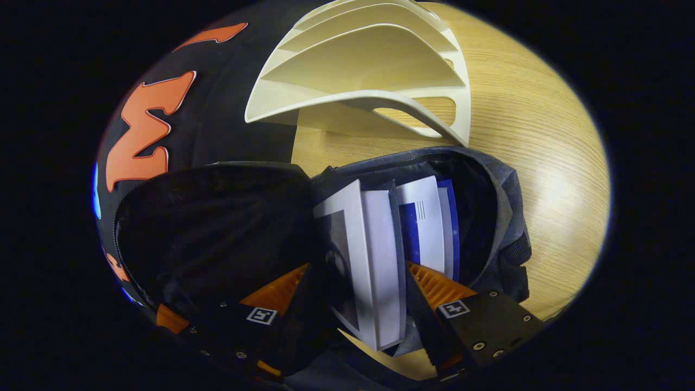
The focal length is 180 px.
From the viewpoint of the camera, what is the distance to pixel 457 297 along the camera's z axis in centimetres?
6.5

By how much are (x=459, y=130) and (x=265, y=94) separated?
270 millimetres

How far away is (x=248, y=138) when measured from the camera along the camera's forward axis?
0.431m

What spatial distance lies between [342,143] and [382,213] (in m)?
0.271

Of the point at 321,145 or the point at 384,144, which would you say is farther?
the point at 321,145

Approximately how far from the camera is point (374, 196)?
10.2cm

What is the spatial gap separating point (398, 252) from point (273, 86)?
29.3 centimetres

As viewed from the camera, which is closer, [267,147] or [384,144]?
[384,144]

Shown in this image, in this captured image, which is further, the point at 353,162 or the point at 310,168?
the point at 310,168

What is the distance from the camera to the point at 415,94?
0.612 ft

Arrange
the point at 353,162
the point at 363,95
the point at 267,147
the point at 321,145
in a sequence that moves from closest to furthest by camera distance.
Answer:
the point at 363,95 → the point at 353,162 → the point at 321,145 → the point at 267,147

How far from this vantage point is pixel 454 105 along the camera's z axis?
0.492 ft

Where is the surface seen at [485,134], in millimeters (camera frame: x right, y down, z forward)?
(151, -81, 133)

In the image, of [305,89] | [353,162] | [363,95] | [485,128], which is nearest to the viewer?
[363,95]

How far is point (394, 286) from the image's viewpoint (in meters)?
0.098

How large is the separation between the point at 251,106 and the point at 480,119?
0.300 m

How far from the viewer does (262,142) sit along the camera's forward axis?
46.8 centimetres

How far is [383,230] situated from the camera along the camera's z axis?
0.334ft

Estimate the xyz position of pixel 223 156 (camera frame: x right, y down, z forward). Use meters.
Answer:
(-0.358, -0.143, 0.394)

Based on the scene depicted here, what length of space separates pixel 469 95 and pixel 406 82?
0.089m

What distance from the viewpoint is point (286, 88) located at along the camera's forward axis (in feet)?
0.686

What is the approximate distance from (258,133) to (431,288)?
565 mm

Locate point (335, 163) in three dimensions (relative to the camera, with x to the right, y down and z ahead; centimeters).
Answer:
(-2.6, -8.8, 35.9)
